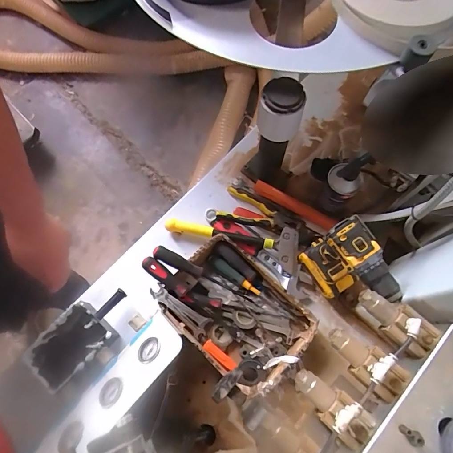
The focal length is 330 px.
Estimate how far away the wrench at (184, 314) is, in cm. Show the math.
Edge pixels: (151, 294), (205, 331)
Physical span across the line of sight: about 13.8 cm
Apparent span = sqrt((205 - 151)^2 + (331 - 294)^2) = 65 px
Depth = focal length * physical span / apparent span = 330 * 13.8 / 65 = 70.1 cm
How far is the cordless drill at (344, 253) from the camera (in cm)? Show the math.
Edge pixels: (339, 222), (398, 301)
Physical span across the line of sight: about 18.6 cm
Apparent span = sqrt((398 - 339)^2 + (301 - 222)^2) = 99 px
Depth = focal length * physical span / apparent span = 330 * 18.6 / 99 = 62.0 cm
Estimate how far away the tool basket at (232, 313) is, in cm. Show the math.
Edge pixels: (155, 248), (282, 376)
Physical span across the line of sight: about 37.6 cm
Apparent span = sqrt((282 - 155)^2 + (376 - 248)^2) = 180 px
Depth = focal length * physical span / apparent span = 330 * 37.6 / 180 = 68.9 cm
